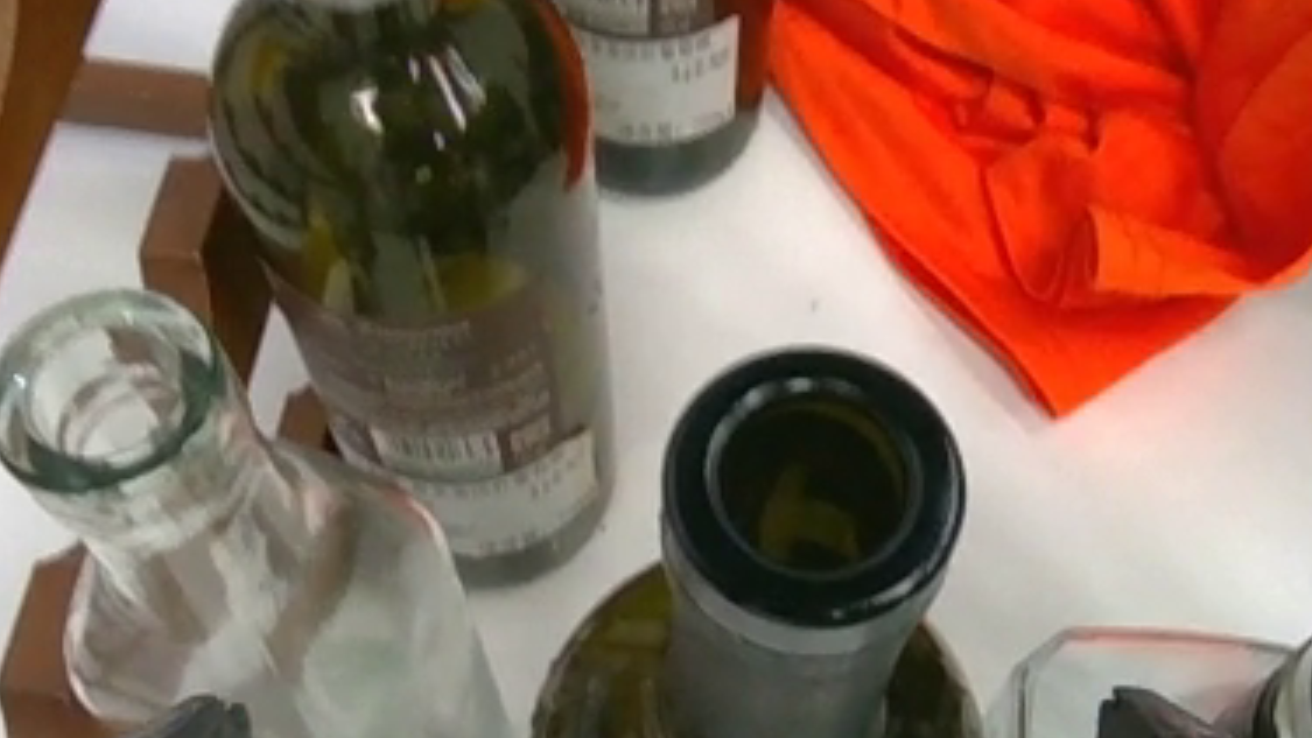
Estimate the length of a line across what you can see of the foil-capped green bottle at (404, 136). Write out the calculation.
Physical size ≈ 7.1 cm
Endpoints: (210, 151), (587, 123)
Size in pixels = √((587 - 210)² + (151 - 123)²) = 378 px
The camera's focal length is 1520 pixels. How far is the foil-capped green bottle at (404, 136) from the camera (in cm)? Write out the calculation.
Depth = focal length × physical size / size in pixels = 1520 × 7.1 / 378 = 28.6 cm
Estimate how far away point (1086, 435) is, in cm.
47.1
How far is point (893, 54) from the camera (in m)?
0.490
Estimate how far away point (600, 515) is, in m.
0.443
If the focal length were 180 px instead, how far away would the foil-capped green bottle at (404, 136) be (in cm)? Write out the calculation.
Depth = focal length × physical size / size in pixels = 180 × 7.1 / 378 = 3.4 cm
